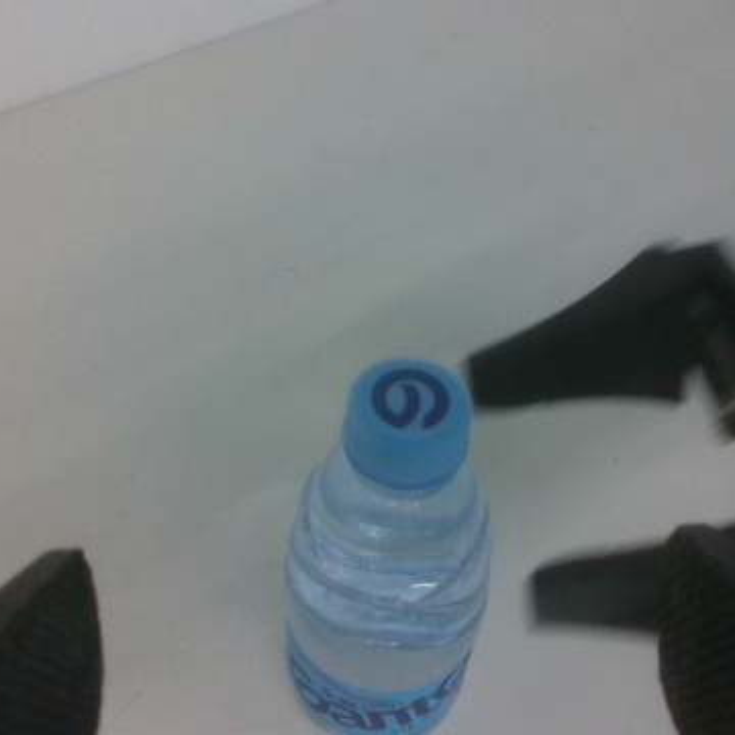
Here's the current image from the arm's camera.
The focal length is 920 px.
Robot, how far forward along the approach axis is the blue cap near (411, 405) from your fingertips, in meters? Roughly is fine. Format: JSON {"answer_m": 0.11}
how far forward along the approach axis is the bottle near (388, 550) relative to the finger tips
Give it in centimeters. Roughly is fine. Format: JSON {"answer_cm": 12}
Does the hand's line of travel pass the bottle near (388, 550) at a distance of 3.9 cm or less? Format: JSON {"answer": false}
